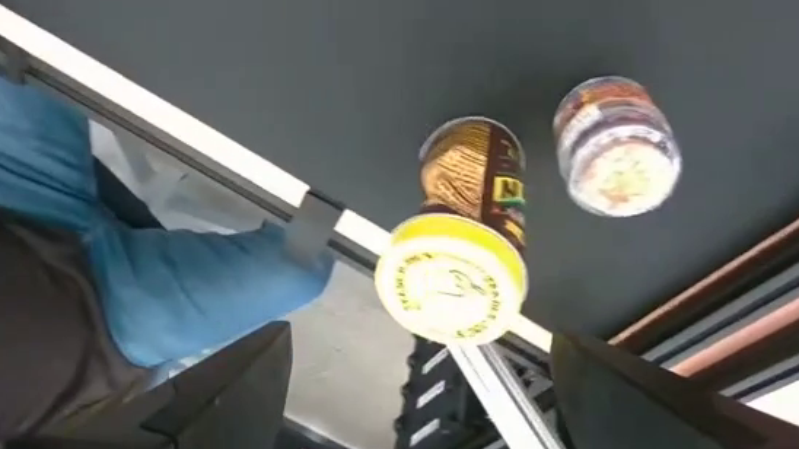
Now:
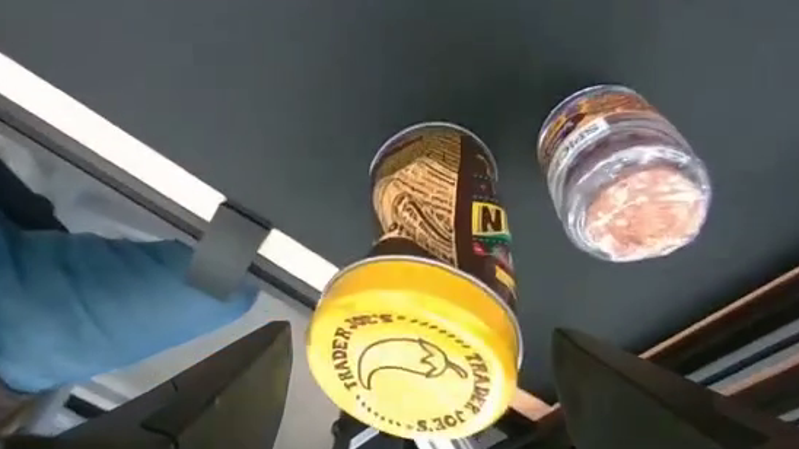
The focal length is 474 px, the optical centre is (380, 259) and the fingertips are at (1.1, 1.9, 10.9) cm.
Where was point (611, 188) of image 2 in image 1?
[600, 159]
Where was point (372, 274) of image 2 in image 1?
[420, 225]
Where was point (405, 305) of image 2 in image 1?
[442, 246]
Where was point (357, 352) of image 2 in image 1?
[411, 282]
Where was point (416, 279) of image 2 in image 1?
[449, 228]
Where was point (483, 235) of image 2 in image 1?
[501, 200]
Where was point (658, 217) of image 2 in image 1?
[637, 181]
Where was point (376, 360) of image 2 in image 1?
[424, 287]
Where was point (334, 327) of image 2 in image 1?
[395, 265]
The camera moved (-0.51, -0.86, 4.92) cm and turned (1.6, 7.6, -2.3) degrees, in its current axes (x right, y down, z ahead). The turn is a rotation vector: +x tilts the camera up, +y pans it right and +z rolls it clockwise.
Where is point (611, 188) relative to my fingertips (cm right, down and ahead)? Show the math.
Match in image 1: (600, 159)
Lens distortion: small
With the camera's turn undone = (600, 159) rotated by (-1.6, -7.6, 2.3) degrees = (530, 185)
Disparity in x = 530 - 611 = -81 px
Pixels from centre = 530 - 380 = 150 px
Depth = (focal length * move right - pixels from centre * move ahead) / disparity = (474 * (-0.51) - 150 * 4.92) / (-81) = (-241.74 - 738) / (-81) = -979.74 / (-81) = 12.1 cm
Right of the camera = (x - centre x) * depth / focal length = (611 - 380) * 12.1 / 474 = 5.9 cm
Down from the camera = (y - centre y) * depth / focal length = (188 - 259) * 12.1 / 474 = -1.8 cm
From the fingertips = (right, down, depth) - fingertips = (5.9, -1.8, 12.1) - (1.1, 1.9, 10.9) = (4.8, -3.7, 1.2) cm
Is that point where the fingertips would close? no
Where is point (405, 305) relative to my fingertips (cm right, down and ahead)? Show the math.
Match in image 1: (442, 246)
Lens distortion: small
With the camera's turn undone = (442, 246) rotated by (-1.6, -7.6, 2.3) degrees = (379, 261)
Disparity in y = 261 - 305 = -44 px
Pixels from centre = 261 - 259 = 2 px
Depth = (focal length * move down - pixels from centre * move ahead) / disparity = (474 * (-0.86) - 2 * 4.92) / (-44) = (-407.64 - 9.84) / (-44) = -417.48 / (-44) = 9.5 cm
Right of the camera = (x - centre x) * depth / focal length = (405 - 380) * 9.5 / 474 = 0.5 cm
Down from the camera = (y - centre y) * depth / focal length = (305 - 259) * 9.5 / 474 = 0.9 cm
From the fingertips = (right, down, depth) - fingertips = (0.5, 0.9, 9.5) - (1.1, 1.9, 10.9) = (-0.6, -1.0, -1.4) cm
Is that point where the fingertips would close? maybe
